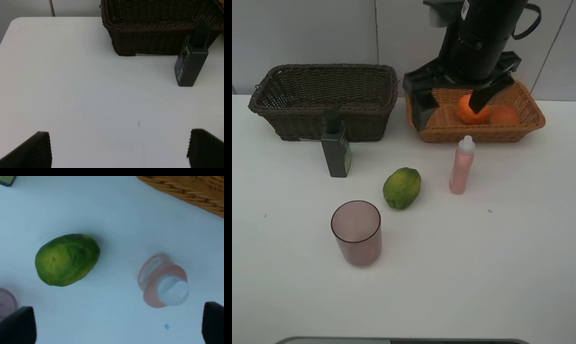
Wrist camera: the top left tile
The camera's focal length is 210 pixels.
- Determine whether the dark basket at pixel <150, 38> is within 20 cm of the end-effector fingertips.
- Nope.
